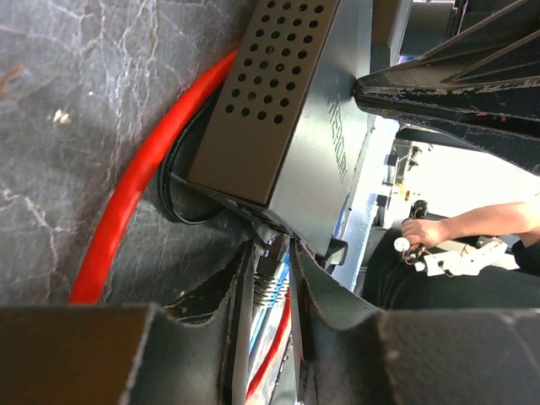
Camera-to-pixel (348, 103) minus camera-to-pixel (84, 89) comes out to 3.0in.
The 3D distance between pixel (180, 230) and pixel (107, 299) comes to 1.3in.
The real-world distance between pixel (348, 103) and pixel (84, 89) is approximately 4.2in.
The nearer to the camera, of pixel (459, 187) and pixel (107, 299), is pixel (107, 299).
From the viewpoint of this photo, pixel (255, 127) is 3.5in away.
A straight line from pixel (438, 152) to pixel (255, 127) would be 207.0in long.
